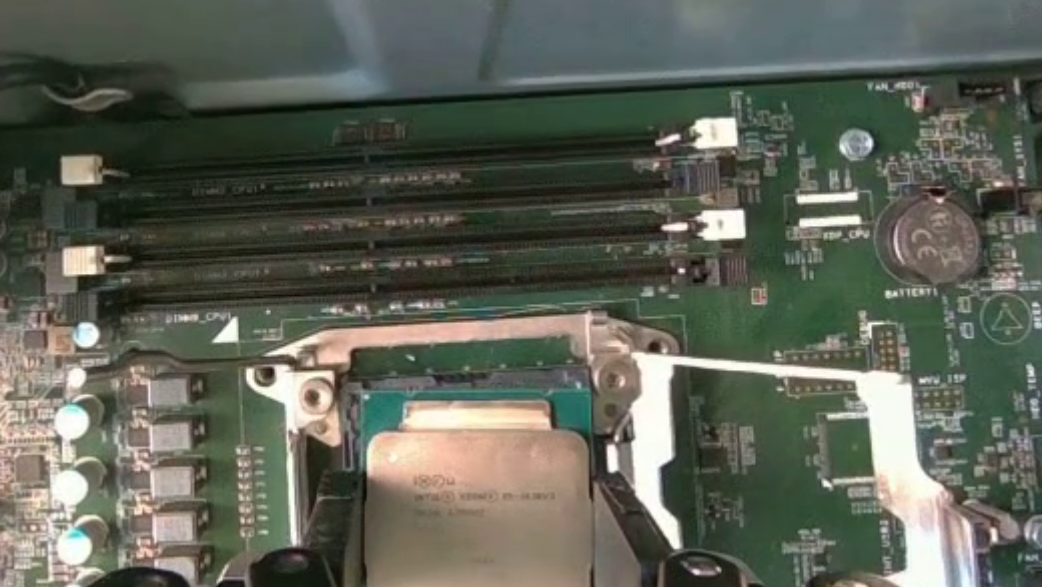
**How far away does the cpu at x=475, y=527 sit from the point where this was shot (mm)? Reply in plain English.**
Seen from the camera, the cpu at x=475, y=527 lies at a depth of 147 mm.

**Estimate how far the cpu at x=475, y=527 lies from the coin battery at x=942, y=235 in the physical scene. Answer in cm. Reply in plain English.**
Taking depth into account, the coin battery at x=942, y=235 and the cpu at x=475, y=527 are 12.9 cm apart.

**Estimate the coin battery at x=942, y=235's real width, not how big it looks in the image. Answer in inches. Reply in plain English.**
The estimated width of the coin battery at x=942, y=235 is 0.9 in.

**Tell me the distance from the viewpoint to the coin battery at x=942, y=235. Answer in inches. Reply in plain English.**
The coin battery at x=942, y=235 lies at roughly 7.3 in from the camera.

